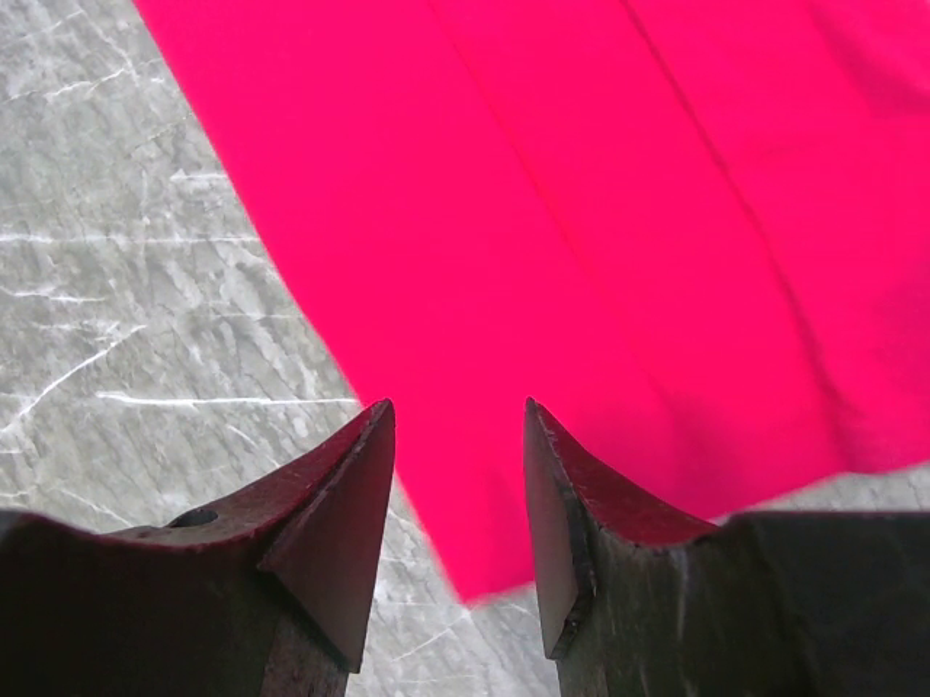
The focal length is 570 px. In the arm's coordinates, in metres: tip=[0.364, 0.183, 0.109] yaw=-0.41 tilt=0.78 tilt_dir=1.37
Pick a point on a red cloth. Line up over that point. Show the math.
Red cloth: at (644, 217)
Going straight down, the gripper lands at: (510, 364)
Gap right in the image ≈ 0.052 m
Gap up in the image ≈ 0.059 m
Image right, in the arm's axes = (cos(yaw), sin(yaw)) = (cos(-0.41), sin(-0.41)) = (0.917, -0.399)
Image up, in the arm's axes = (-sin(yaw), cos(yaw)) = (0.399, 0.917)
Move = gap right × image right + gap up × image up = 0.052 × (0.917, -0.399) + 0.059 × (0.399, 0.917) = (0.071, 0.033) m
New position = tip + move = (0.364, 0.183) + (0.071, 0.033) = (0.435, 0.216) m
Distance to move = √(0.071² + 0.033²) = 0.078 m
Lined up already (within 0.02 m)? 0.078 ≥ 0.02, so no
